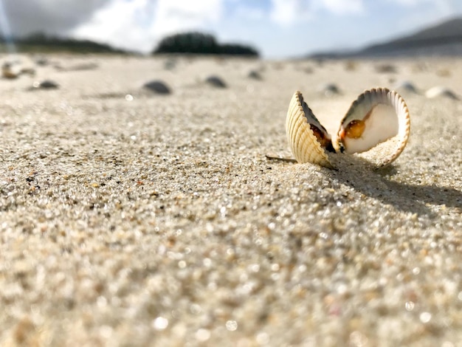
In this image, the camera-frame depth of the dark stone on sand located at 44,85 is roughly 76.2 centimetres.
